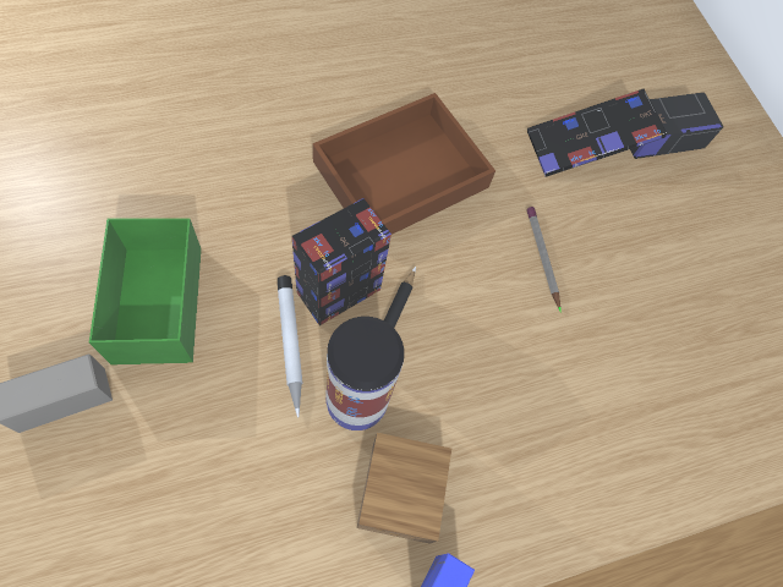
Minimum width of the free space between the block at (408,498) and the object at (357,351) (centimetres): 1.2
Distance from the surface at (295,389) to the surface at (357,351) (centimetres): 13.1
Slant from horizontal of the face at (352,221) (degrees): 0
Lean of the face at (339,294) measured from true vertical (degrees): 0
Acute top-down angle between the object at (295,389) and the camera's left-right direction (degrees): 81
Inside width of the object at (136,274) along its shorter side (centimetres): 6.5
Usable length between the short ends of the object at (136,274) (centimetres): 11.0
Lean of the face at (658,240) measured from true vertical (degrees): 90
